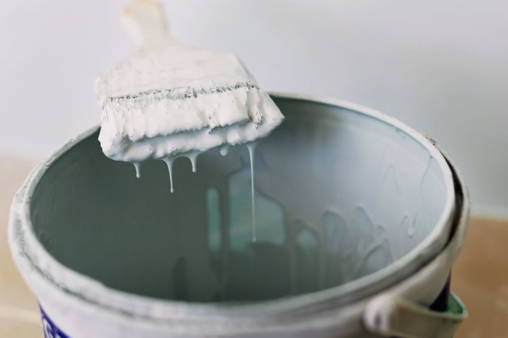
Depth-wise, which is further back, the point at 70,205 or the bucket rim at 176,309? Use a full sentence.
Of the point at 70,205 and the bucket rim at 176,309, the more distant from the viewpoint is the point at 70,205.

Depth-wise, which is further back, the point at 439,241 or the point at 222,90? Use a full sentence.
Of the point at 439,241 and the point at 222,90, the more distant from the viewpoint is the point at 222,90.

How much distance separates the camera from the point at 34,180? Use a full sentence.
The point at 34,180 has a depth from the camera of 0.481 meters.

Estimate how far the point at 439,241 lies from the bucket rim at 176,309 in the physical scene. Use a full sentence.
The actual distance between the bucket rim at 176,309 and the point at 439,241 is close to 0.164 meters.

